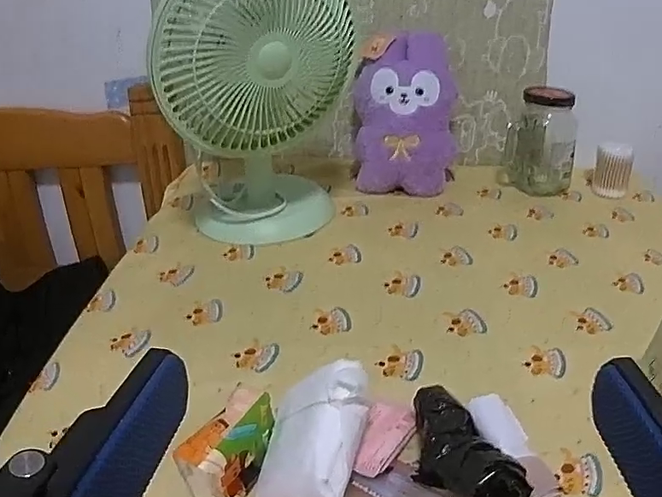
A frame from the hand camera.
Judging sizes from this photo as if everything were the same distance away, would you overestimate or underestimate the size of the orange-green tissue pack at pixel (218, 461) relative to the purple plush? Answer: overestimate
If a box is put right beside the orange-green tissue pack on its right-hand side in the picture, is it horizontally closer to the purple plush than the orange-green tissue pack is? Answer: yes
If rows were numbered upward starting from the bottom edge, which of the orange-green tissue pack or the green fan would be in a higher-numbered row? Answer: the green fan
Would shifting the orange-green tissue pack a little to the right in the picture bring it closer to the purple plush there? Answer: yes
